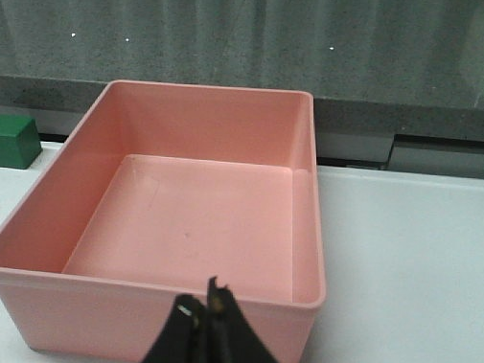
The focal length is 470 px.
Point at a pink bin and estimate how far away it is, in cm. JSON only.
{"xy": [178, 186], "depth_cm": 56.4}
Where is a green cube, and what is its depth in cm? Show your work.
Location: (11, 139)
Endpoints: (11, 115), (11, 167)
Apparent span = 167 - 115 = 52 px
Real span ~ 6.6 cm
Depth = focal length * real span / apparent span = 470 * 6.6 / 52 = 59.7 cm
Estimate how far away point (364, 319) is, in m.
0.415
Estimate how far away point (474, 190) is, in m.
0.561
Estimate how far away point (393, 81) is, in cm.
57.6
